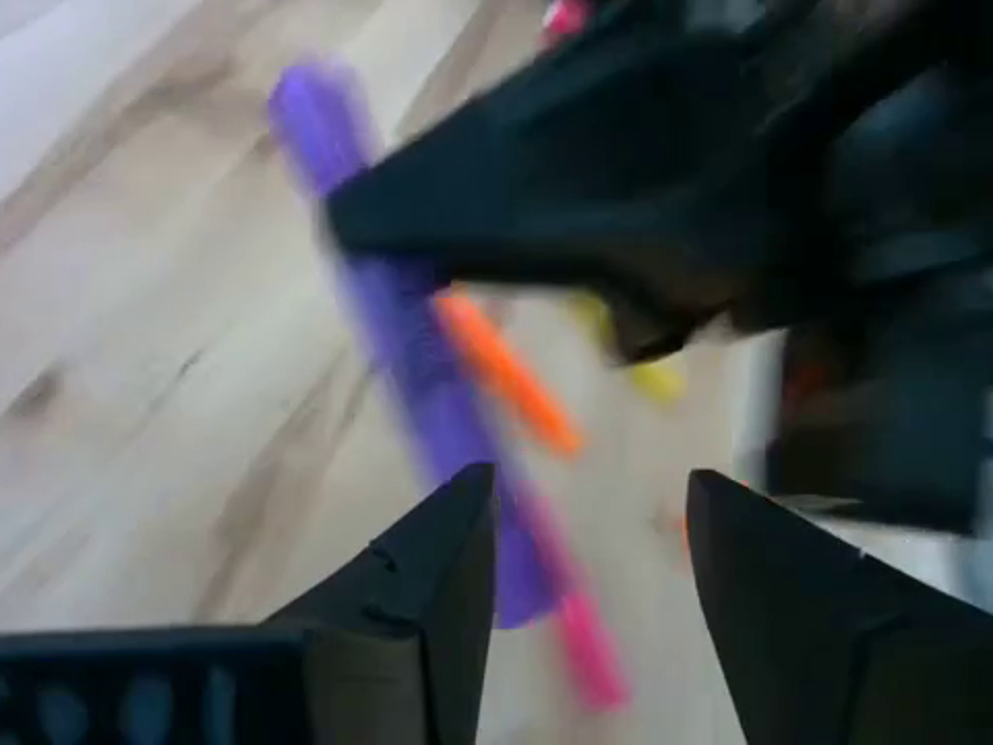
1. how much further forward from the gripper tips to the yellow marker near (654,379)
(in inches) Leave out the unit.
9.0
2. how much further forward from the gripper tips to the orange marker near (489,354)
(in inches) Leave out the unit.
7.0
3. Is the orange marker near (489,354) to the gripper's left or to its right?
left
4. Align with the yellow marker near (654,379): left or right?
right
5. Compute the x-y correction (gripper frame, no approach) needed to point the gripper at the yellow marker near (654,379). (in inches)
right by 1.9, down by 2.5
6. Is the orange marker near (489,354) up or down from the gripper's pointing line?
down
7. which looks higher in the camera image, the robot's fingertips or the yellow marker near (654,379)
the yellow marker near (654,379)
